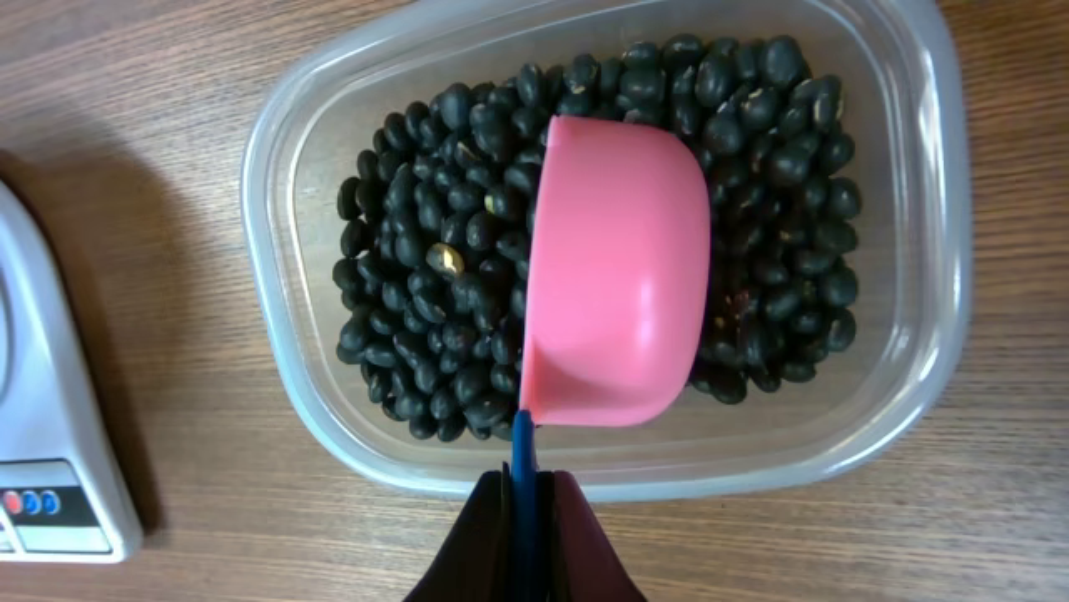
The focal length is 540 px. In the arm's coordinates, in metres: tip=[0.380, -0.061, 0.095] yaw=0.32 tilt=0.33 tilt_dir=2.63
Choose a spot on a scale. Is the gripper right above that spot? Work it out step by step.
Scale: pixel (69, 517)
Spot straight below the gripper: (596, 341)
Gap right in the picture ≈ -0.257 m
Gap up in the picture ≈ -0.107 m
Picture right, in the arm's axes = (cos(yaw), sin(yaw)) = (cos(0.32), sin(0.32)) = (0.949, 0.315)
Picture up, in the arm's axes = (-sin(yaw), cos(yaw)) = (-0.315, 0.949)
Move = gap right · picture right + gap up · picture up = -0.257 · (0.949, 0.315) + (-0.107) · (-0.315, 0.949) = (-0.210, -0.182) m
New position = tip + move = (0.380, -0.061) + (-0.210, -0.182) = (0.170, -0.243) m
Distance to move = √((-0.210)² + (-0.182)²) = 0.278 m
Lined up (within 0.02 m)? 0.278 ≥ 0.02, so no
